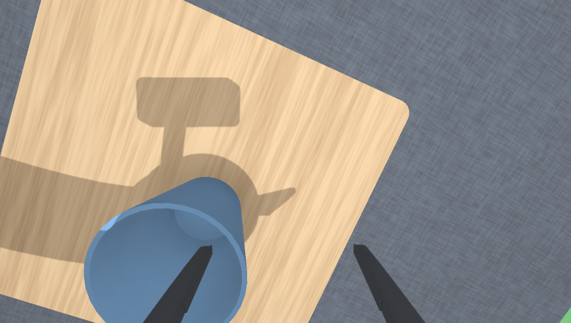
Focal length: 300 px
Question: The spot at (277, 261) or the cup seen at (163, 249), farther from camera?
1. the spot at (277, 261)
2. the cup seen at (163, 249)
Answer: 1.

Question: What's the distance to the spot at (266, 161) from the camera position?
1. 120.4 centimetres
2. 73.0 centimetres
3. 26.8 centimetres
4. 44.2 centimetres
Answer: 3.

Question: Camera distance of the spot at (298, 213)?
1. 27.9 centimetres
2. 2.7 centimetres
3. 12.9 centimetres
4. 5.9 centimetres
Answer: 1.

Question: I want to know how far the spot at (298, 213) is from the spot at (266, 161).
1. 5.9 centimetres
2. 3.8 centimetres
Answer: 1.

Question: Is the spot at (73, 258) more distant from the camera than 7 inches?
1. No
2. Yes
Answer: 2.

